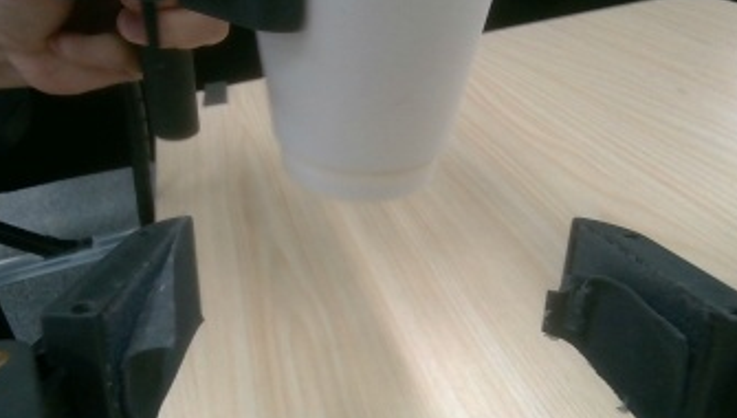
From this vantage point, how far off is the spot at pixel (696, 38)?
44.7 cm.
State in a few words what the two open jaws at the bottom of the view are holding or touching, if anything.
Nothing; they're open and empty.
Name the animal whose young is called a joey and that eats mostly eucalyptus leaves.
The koala.
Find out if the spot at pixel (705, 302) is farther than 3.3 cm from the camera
Yes.
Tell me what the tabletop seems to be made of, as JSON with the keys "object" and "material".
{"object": "tabletop", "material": "wood or wood-look laminate"}
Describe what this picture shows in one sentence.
A white cup appears above a light wood-grain surface, with two dark gripper jaws in the foreground and part of a hand holding a dark object at the upper left.
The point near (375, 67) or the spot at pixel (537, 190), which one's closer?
The point near (375, 67).
